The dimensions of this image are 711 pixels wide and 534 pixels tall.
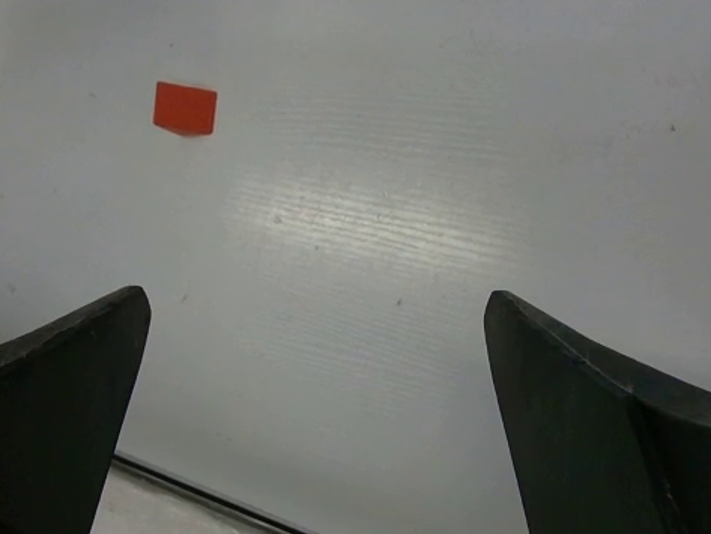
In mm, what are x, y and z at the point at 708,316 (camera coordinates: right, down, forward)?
(161, 22, 273)

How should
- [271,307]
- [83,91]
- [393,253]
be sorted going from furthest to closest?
[83,91] → [271,307] → [393,253]

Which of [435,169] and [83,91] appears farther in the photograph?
[83,91]

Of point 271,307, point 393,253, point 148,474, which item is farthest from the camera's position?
point 148,474

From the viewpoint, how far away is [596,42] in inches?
11.67

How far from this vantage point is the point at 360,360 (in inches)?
13.17

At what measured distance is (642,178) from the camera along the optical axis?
0.286 metres

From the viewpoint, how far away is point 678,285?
0.278 m

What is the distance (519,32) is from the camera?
31.1 centimetres

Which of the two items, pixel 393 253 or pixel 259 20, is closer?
pixel 393 253

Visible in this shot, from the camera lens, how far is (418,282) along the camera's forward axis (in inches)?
12.78

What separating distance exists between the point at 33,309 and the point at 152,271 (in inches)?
4.50

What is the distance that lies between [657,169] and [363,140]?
0.507 feet

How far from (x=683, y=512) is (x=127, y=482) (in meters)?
0.383

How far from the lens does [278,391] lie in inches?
13.87

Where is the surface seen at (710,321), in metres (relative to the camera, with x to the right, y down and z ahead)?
(0.161, 0.024, 0.273)

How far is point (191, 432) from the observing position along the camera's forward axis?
37.3 cm

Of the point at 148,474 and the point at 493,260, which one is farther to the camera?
the point at 148,474

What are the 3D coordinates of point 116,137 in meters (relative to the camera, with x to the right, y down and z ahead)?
(-0.172, -0.093, 0.412)

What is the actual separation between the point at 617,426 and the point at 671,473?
0.013 m

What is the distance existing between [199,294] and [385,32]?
199 mm

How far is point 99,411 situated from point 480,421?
0.739 ft

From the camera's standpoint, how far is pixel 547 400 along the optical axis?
0.354ft
